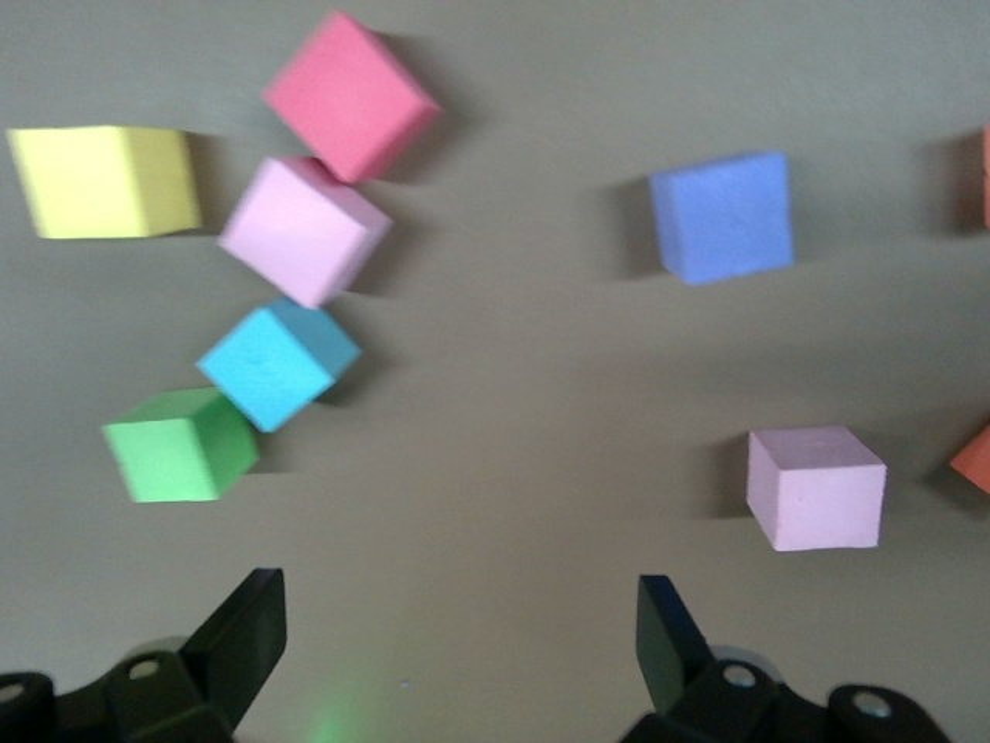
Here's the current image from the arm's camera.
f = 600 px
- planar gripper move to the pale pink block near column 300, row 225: left by 10 cm and up by 13 cm
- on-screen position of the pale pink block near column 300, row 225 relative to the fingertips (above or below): above
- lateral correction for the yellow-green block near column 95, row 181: left
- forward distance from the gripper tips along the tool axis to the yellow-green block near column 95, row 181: 18 cm
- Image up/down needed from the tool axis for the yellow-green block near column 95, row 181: up
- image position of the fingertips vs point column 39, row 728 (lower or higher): higher
